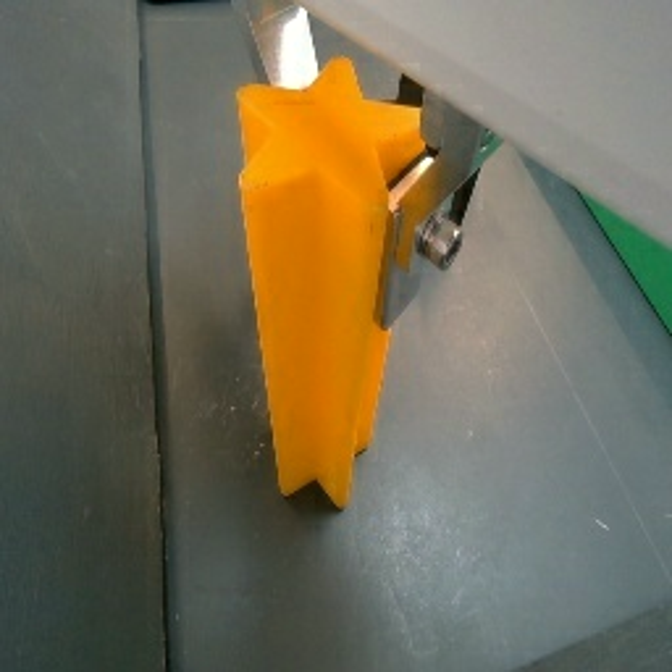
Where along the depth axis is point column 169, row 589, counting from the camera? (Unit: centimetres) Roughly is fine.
20 cm
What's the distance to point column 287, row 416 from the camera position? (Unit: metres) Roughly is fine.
0.18 m
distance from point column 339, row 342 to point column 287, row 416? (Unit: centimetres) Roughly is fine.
4 cm
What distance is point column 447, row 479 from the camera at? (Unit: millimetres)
228 mm
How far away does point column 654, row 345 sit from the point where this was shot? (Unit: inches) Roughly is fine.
11 in
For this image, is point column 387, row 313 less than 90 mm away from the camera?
No
